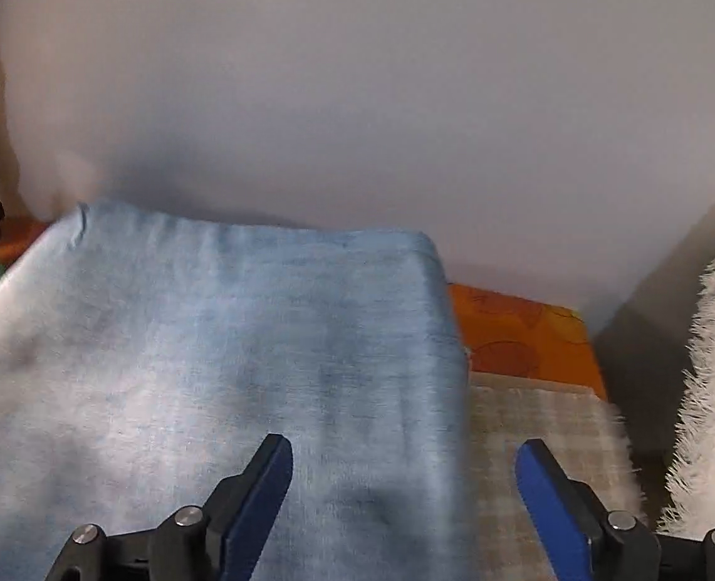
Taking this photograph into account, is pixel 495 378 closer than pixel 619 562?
No

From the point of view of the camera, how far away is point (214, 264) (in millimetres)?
215

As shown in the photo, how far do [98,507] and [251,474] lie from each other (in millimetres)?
143

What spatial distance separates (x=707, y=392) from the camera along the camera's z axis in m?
0.203

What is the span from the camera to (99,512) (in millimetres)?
145

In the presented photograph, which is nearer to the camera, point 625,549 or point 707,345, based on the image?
point 625,549

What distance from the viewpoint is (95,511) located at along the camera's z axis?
0.145 metres

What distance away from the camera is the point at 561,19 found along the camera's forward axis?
15.0cm

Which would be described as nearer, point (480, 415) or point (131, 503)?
point (131, 503)

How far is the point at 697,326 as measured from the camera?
9.04 inches

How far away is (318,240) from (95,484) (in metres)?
0.189

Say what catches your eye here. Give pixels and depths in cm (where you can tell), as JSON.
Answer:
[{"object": "pants", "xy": [209, 405]}, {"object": "checked blanket", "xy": [509, 571], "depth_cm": 18.8}]

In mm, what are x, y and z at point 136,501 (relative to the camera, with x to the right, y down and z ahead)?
(-118, 103, 154)

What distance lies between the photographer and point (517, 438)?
24.3 cm

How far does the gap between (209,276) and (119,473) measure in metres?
0.121

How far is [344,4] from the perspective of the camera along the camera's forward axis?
16.0 cm

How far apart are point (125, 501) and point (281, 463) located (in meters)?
0.128

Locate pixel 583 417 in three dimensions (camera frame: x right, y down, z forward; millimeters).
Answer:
(181, 100, 261)
